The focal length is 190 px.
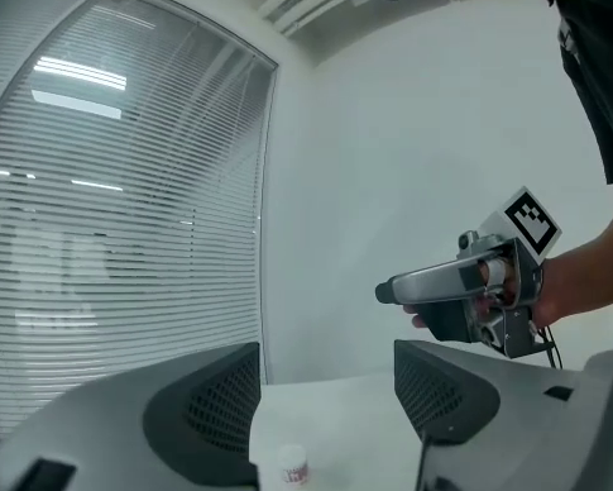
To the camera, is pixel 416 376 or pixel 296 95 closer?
pixel 416 376

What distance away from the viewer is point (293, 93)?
1.052 meters

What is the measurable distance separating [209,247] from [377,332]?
747mm

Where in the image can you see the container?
(293, 468)

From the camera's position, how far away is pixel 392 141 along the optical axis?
0.756m

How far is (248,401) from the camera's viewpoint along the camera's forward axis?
0.073m

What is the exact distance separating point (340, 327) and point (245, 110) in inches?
44.78

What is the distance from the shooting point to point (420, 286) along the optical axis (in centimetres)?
13.7

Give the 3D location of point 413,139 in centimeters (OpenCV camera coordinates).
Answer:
(45.7, -47.3, 69.2)

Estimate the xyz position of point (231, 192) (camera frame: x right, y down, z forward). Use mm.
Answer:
(-312, -216, 770)

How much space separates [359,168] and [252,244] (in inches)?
23.91

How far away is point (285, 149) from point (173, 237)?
68.7 centimetres

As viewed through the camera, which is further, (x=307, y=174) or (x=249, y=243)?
(x=307, y=174)

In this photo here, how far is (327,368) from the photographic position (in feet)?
2.755

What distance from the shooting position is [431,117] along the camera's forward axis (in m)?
0.641

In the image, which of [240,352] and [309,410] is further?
[309,410]

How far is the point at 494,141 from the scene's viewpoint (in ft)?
1.538

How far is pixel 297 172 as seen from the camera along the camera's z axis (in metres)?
1.045
